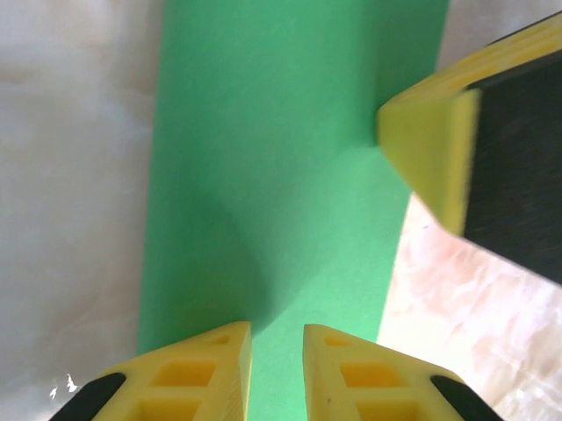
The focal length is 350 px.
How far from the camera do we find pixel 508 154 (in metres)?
0.063

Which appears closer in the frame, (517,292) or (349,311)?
(349,311)

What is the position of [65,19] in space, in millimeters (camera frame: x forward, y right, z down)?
(64, -39, -36)

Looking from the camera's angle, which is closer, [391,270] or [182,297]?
[182,297]

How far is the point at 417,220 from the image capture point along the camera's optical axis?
5.06 inches

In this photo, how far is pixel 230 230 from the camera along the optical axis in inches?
3.20

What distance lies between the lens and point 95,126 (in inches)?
2.80

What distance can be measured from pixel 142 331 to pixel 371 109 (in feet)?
0.294

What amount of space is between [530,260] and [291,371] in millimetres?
81

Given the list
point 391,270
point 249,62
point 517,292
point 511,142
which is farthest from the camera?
point 517,292

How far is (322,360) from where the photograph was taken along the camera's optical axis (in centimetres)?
6.9

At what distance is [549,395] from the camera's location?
9.81 inches

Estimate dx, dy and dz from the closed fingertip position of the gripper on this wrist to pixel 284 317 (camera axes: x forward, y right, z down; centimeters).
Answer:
(0.6, 0.2, -0.4)

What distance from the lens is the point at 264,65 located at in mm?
84

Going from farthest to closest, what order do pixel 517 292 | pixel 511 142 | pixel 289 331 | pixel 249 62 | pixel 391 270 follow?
pixel 517 292 → pixel 391 270 → pixel 289 331 → pixel 249 62 → pixel 511 142

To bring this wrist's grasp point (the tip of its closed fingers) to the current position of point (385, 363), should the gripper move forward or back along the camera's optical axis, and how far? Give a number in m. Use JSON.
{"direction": "back", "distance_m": 0.024}

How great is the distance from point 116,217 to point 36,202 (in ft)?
0.051

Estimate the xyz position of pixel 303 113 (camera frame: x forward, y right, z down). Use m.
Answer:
(0.086, 0.007, -0.025)

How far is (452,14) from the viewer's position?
111mm

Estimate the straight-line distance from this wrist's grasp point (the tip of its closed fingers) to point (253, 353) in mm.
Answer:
11

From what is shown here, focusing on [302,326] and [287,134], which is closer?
[287,134]

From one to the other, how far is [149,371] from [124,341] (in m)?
0.026

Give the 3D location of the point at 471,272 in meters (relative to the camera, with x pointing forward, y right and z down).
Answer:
(0.156, 0.089, 0.027)

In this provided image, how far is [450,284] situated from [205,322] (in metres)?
0.114

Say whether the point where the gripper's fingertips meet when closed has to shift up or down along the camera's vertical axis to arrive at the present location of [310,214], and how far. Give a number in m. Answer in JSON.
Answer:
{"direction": "up", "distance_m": 0.034}

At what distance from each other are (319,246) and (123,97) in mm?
64

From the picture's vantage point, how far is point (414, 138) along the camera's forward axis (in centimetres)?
8.6
